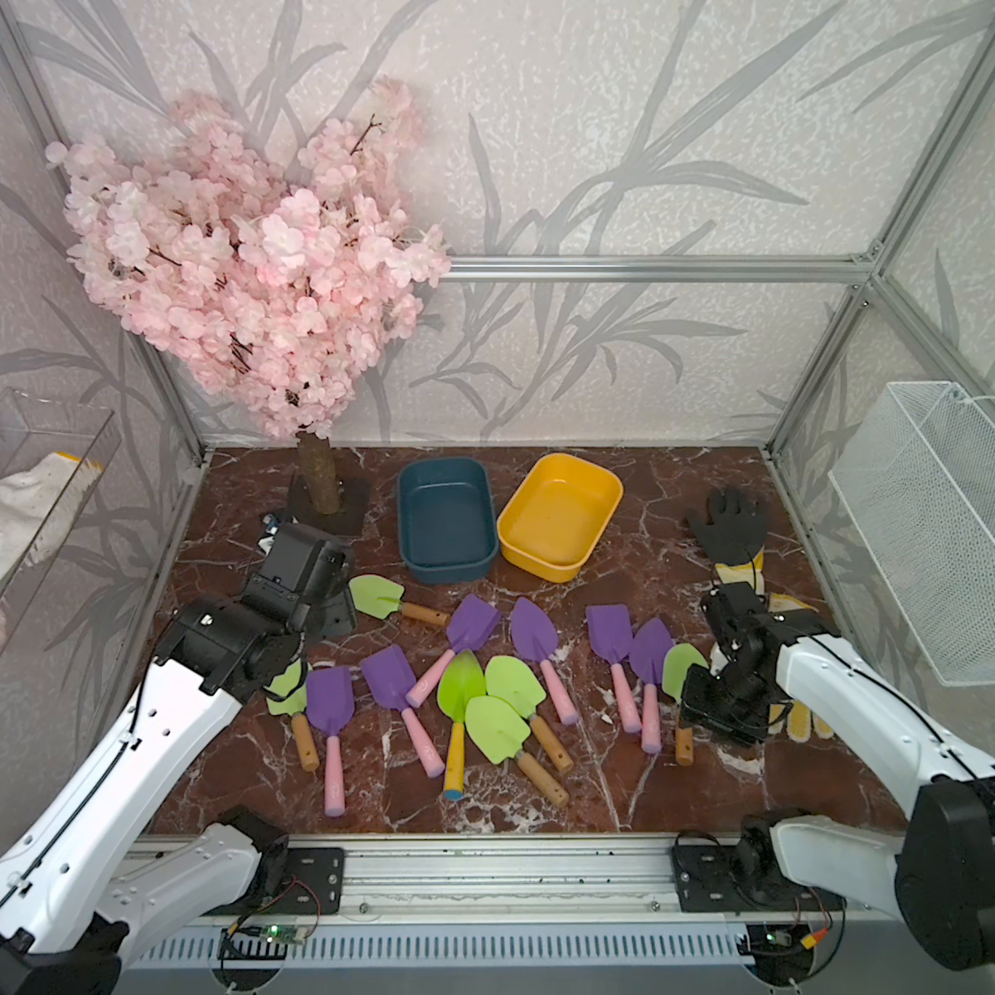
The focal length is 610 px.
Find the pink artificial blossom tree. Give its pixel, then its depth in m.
(283, 285), 0.707 m
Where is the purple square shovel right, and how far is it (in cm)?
(609, 628), 95.6 cm
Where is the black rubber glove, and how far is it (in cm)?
(740, 521), 109.4 cm
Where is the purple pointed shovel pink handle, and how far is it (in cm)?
(535, 634), 96.3 cm
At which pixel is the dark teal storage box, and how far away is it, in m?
(448, 520), 1.098 m
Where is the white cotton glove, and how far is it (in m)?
(18, 516), 0.700 m
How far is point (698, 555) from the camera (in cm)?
106.4
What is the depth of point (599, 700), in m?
0.904
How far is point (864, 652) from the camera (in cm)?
99.9
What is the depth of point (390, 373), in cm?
114.7
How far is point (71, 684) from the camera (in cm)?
89.2
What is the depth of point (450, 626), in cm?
96.5
